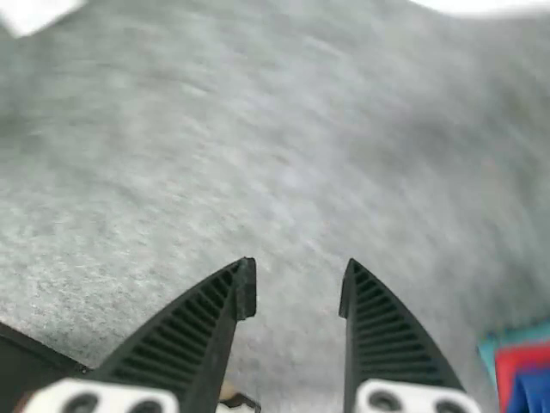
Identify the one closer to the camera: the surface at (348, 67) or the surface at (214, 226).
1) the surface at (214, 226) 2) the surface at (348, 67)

2)

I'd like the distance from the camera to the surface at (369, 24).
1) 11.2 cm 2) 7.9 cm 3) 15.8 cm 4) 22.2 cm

3)

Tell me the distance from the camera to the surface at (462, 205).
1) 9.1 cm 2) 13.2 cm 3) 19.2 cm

3)

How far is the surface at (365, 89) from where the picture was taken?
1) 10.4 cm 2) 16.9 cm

2)

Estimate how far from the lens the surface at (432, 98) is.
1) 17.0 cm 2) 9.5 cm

1)

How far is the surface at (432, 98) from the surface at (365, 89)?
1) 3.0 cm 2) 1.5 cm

1)

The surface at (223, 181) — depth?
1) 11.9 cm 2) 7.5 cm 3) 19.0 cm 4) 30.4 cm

3)

